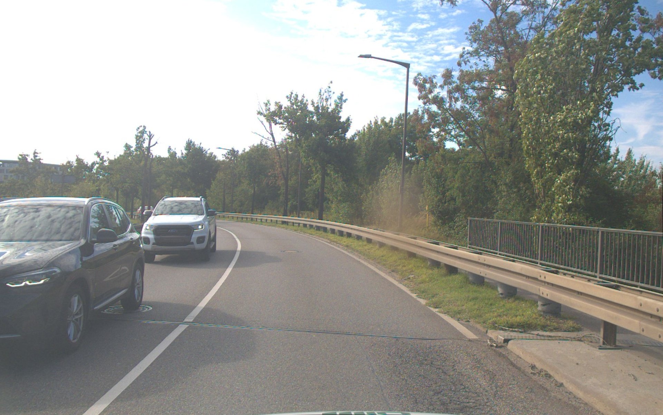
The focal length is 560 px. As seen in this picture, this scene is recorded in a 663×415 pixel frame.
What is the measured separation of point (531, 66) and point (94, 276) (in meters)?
10.4

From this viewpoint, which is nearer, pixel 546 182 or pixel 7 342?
pixel 7 342

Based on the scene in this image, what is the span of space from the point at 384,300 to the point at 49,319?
509 cm

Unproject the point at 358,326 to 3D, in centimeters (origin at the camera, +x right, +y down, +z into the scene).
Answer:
(28, 151, 723)

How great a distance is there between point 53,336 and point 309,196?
219 feet

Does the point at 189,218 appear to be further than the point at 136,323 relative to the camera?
Yes

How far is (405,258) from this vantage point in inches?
560

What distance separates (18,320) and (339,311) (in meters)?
4.30

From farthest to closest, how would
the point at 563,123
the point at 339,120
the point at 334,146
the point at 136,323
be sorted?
the point at 339,120 > the point at 334,146 > the point at 563,123 > the point at 136,323

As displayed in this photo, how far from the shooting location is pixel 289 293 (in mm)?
10069

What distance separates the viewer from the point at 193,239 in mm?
15420

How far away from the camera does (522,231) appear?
14.3 meters

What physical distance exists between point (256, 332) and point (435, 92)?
1402 cm

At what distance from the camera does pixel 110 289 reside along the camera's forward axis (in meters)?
7.03

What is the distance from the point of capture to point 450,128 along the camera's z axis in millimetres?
19358

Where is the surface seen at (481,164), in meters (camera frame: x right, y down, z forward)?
(5.68, -1.50, 21.98)

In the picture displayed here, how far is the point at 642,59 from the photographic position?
1142 cm

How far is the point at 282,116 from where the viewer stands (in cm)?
3351

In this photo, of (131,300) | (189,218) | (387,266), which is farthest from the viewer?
(189,218)

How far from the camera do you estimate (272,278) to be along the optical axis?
39.8 feet

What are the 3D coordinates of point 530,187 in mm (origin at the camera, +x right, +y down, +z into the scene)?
(5999, -477, 17310)

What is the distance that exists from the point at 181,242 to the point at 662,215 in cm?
1404

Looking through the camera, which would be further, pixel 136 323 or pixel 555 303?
pixel 136 323
